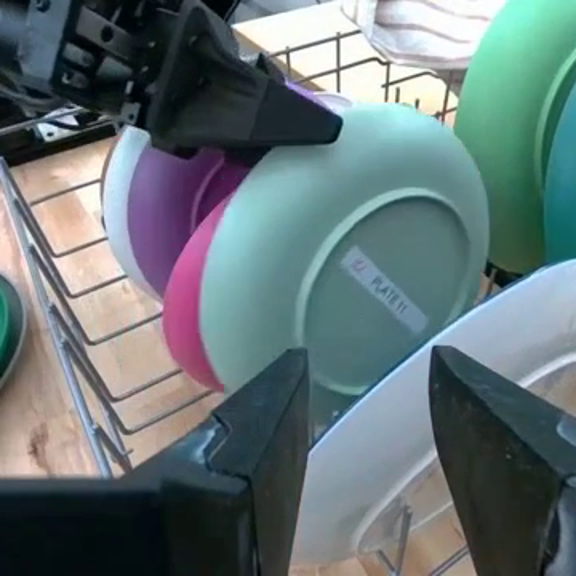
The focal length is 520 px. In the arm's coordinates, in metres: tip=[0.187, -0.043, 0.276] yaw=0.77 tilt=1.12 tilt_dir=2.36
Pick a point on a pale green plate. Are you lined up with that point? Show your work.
Pale green plate: pixel (359, 255)
Spot straight below the gripper: (373, 537)
Offset right in the image ≈ 0.000 m
Offset up in the image ≈ 0.123 m
Image right, in the arm's axes = (cos(yaw), sin(yaw)) = (cos(0.77), sin(0.77)) = (0.718, 0.696)
Image up, in the arm's axes = (-sin(yaw), cos(yaw)) = (-0.696, 0.718)
Move = offset right × image right + offset up × image up = 0.000 × (0.718, 0.696) + 0.123 × (-0.696, 0.718) = (-0.086, 0.088) m
Target = tip + move = (0.187, -0.043) + (-0.086, 0.088) = (0.101, 0.045) m
Distance to move = √((-0.086)² + 0.088²) = 0.123 m
Lined up (within 0.02 m)? 0.123 ≥ 0.02, so no
